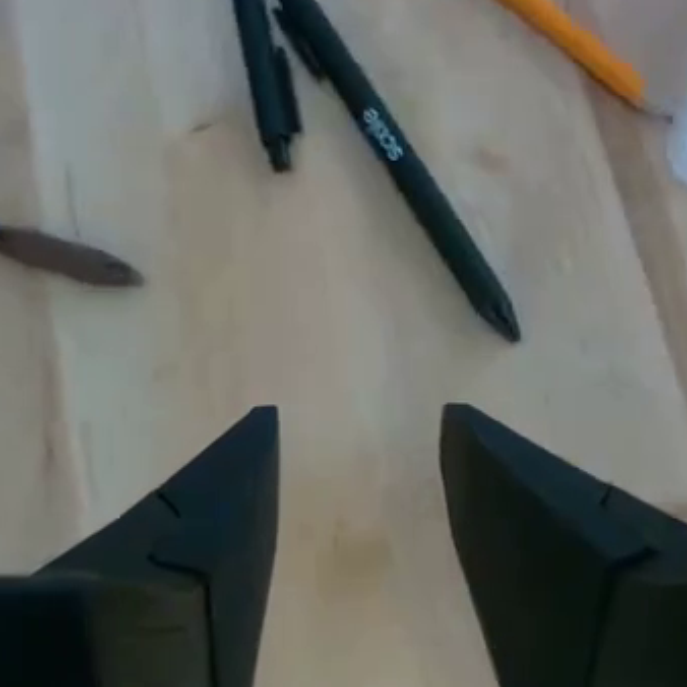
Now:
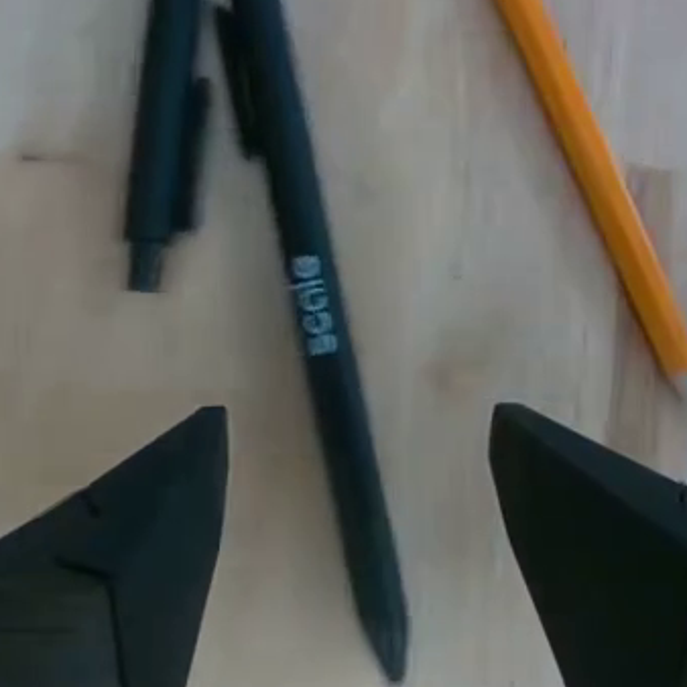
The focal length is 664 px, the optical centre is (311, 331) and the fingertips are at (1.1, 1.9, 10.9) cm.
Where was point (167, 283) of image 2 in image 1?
[296, 164]
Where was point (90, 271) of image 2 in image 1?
[251, 175]
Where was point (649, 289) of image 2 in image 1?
[592, 55]
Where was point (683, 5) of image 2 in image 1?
out of view
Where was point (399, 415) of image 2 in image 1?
[460, 184]
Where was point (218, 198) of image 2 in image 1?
[309, 108]
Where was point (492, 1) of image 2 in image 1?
out of view
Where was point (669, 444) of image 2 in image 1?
[651, 145]
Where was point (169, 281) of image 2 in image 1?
[297, 163]
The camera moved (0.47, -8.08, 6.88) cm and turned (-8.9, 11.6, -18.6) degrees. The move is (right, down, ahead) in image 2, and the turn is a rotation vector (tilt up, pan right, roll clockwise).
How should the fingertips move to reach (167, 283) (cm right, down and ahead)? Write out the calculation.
Match in image 1: (296, 164)
Lens distortion: small
Corrected for the turn = (296, 164) rotated by (8.9, -11.6, 18.6) degrees = (233, 28)
Disparity in y = 28 - 283 = -255 px
Pixels from centre = 28 - 331 = -303 px
Depth = (focal length × move down - pixels from centre × move ahead) / disparity = (664 × (-8.08) - (-303) × 6.88) / (-255) = (-5365.12 - (-2084.64)) / (-255) = -3280.48 / (-255) = 12.9 cm
Right of the camera = (x - centre x) × depth / focal length = (167 - 311) × 12.9 / 664 = -2.8 cm
Down from the camera = (y - centre y) × depth / focal length = (283 - 331) × 12.9 / 664 = -0.9 cm
Offset = (right, down, depth) - fingertips = (-2.8, -0.9, 12.9) - (1.1, 1.9, 10.9) = (-3.9, -2.8, 2.0) cm
If I closed now, would that point be between the fingertips? no
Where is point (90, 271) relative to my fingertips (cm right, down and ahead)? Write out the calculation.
Match in image 1: (251, 175)
Lens distortion: small
Corrected for the turn = (251, 175) rotated by (8.9, -11.6, 18.6) degrees = (183, 20)
Disparity in y = 20 - 271 = -251 px
Pixels from centre = 20 - 331 = -311 px
Depth = (focal length × move down - pixels from centre × move ahead) / disparity = (664 × (-8.08) - (-311) × 6.88) / (-251) = (-5365.12 - (-2139.68)) / (-251) = -3225.44 / (-251) = 12.9 cm
Right of the camera = (x - centre x) × depth / focal length = (90 - 311) × 12.9 / 664 = -4.3 cm
Down from the camera = (y - centre y) × depth / focal length = (271 - 331) × 12.9 / 664 = -1.2 cm
Offset = (right, down, depth) - fingertips = (-4.3, -1.2, 12.9) - (1.1, 1.9, 10.9) = (-5.4, -3.1, 2.0) cm
If I closed now, would that point be between the fingertips? no
